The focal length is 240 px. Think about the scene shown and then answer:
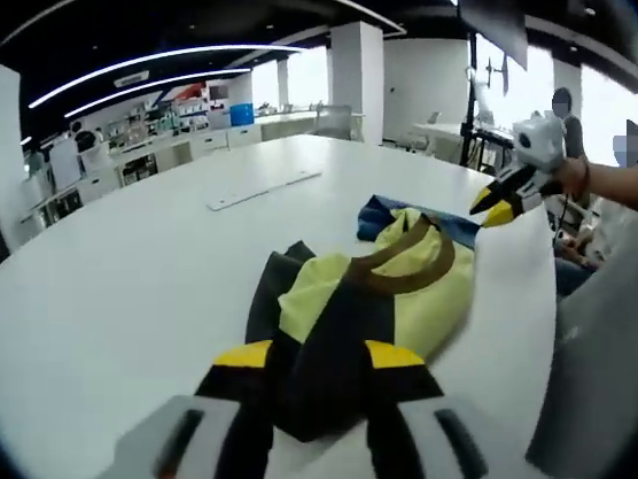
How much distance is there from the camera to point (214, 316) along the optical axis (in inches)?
9.09

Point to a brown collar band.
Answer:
(380, 288)

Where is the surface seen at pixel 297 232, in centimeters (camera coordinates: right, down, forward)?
(-3.3, -1.1, 37.3)

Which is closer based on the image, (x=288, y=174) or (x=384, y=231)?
(x=384, y=231)

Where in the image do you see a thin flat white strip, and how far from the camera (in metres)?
(257,187), 0.551 metres

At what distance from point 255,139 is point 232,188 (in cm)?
212.6

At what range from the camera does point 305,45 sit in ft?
14.082

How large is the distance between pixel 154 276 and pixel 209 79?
715.2cm

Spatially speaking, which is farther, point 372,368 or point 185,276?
point 185,276

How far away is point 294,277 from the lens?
252mm

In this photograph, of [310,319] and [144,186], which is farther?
[144,186]

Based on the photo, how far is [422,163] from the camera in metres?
0.722

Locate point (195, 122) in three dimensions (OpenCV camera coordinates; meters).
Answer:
(-2.779, -2.671, 4.531)

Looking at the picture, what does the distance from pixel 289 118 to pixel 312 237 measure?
297.4 centimetres

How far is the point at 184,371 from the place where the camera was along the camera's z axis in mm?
171

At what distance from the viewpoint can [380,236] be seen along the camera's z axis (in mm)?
322

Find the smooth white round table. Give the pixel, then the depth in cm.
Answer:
(110, 283), 26.7 cm

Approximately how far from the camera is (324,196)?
0.493 meters

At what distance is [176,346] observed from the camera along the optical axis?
193 mm

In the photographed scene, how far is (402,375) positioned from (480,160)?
1.996m
